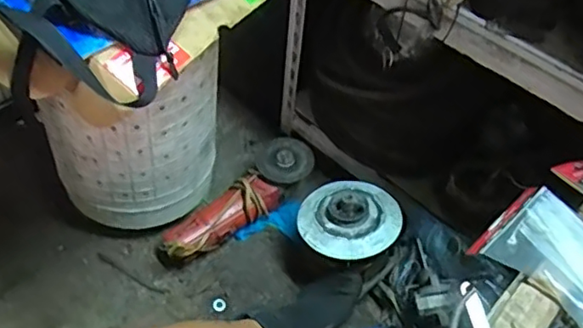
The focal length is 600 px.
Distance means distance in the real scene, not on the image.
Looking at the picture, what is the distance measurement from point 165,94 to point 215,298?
1.089ft

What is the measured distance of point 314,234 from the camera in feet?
2.858

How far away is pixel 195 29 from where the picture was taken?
0.641m

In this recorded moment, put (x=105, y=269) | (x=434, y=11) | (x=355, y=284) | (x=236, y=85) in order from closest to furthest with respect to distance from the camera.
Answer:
(x=434, y=11)
(x=355, y=284)
(x=105, y=269)
(x=236, y=85)

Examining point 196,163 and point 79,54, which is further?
point 196,163

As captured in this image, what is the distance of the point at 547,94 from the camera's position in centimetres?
72.1

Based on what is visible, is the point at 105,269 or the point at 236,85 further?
the point at 236,85

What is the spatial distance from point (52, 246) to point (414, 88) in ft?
2.085

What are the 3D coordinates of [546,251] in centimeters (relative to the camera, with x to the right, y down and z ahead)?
(24.7, 8.5, 57.8)

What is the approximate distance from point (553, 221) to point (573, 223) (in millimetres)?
18

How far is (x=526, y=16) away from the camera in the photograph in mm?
740

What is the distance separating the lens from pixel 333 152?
1.149 meters

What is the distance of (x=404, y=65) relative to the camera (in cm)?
92.0

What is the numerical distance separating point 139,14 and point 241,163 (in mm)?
518

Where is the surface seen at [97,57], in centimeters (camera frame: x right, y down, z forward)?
(-18.6, -10.2, 57.2)

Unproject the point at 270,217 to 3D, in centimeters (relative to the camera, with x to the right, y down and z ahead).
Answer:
(-3.5, 9.2, 101.3)

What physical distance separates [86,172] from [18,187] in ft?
0.837

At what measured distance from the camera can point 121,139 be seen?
779 millimetres

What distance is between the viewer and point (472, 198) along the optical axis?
91.4 centimetres

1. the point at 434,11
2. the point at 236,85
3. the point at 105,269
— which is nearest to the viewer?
the point at 434,11

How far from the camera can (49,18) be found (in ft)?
1.895

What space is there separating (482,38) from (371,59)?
0.213m

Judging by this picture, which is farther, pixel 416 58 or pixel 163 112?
pixel 416 58
